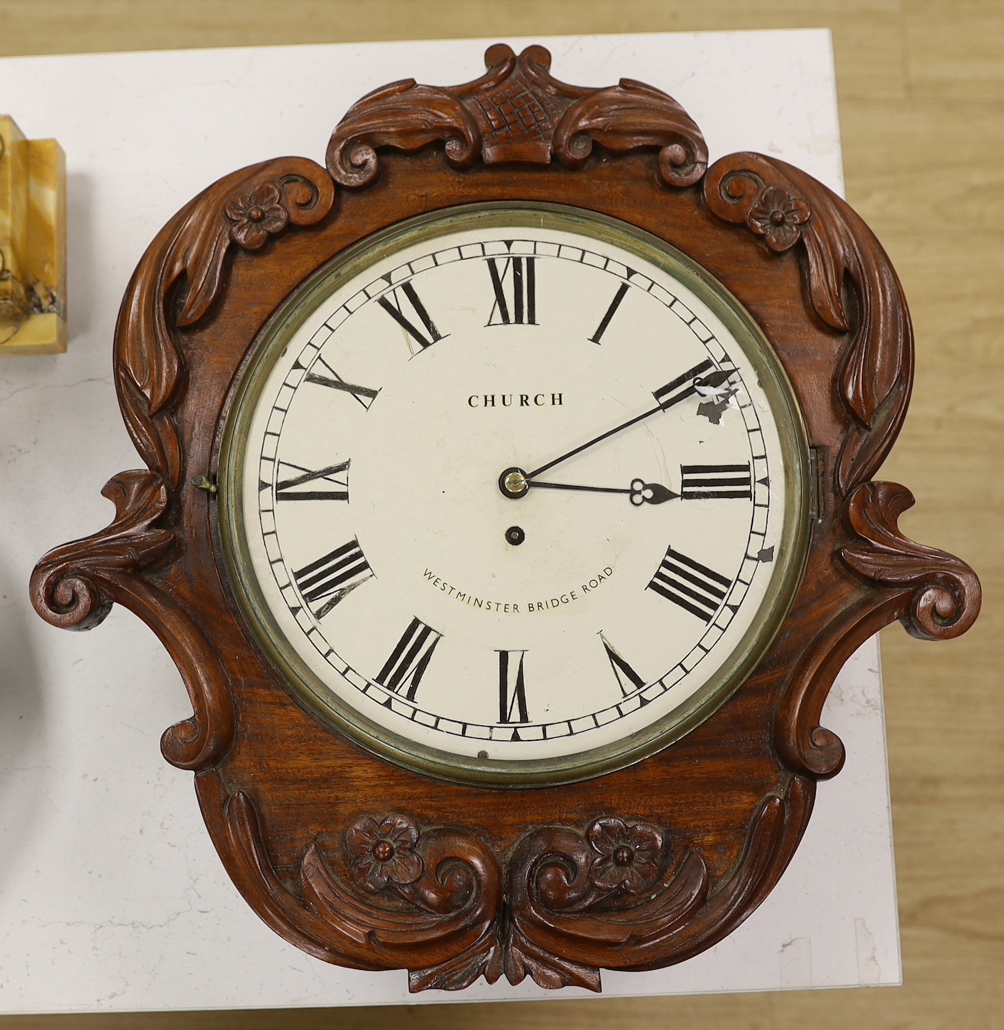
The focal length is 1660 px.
Say which is nearer to the lens: the point at (145, 28) or the wall clock.
the wall clock
Say which is nearer to the lens: the point at (80, 92) or the clock case.
the clock case
Report the depth value at the brass bezel.
~946 millimetres
Can you measure the brass bezel at (602, 753) to the clock case at (406, 823)?
~118 millimetres
Estimate how far from the lens the clock dial at (513, 495) is.
~960 millimetres
How much distance separates the camera from the point at (616, 606)?
~958 millimetres
Find the distance between the point at (617, 646) and the camera.
~954 millimetres
Measure the straight-line distance from the clock dial at (513, 495) to the wall clock at (508, 520).
~15 millimetres
